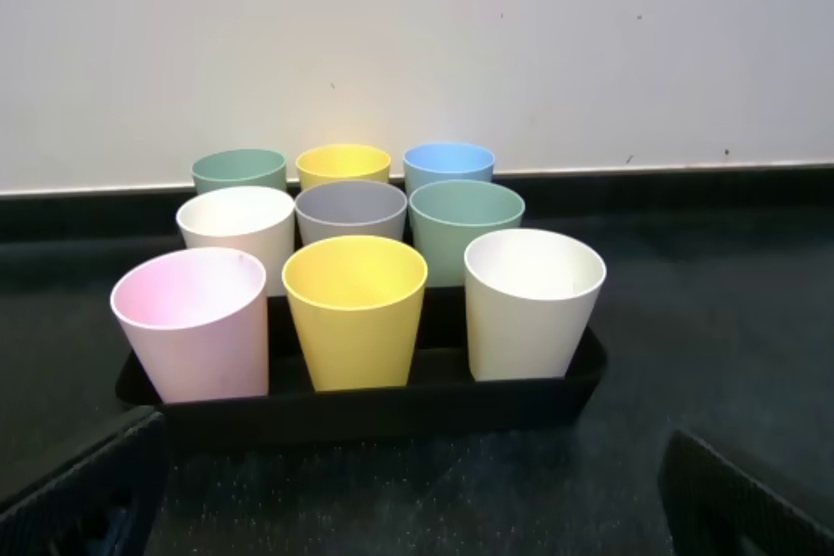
If the image were spun half a turn in its own plane, would the pink cup @ (191, 297) lie to the left or right of the yellow cup @ (354, 278)?
right

If the white cup @ (535, 271) were nudged slightly to the right from the camera's view, would the white cup @ (535, 271) and the pink cup @ (191, 297) end up further apart or closer together?
further apart

To drag a cursor across this photo from the white cup @ (535, 271) to the yellow cup @ (354, 278), which way would you move the mouse, left or right?
left

